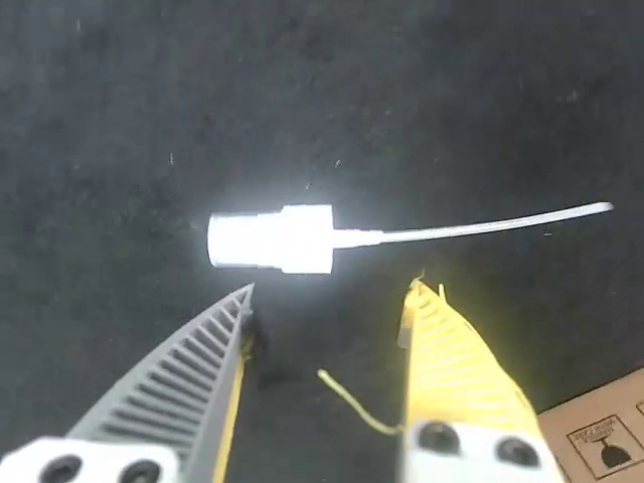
- pixel (503, 191) z-depth: 15.8 cm
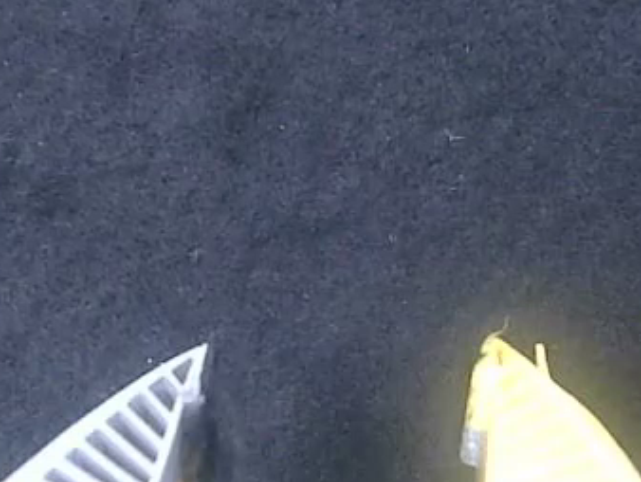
- pixel (511, 190) z-depth: 18.8 cm
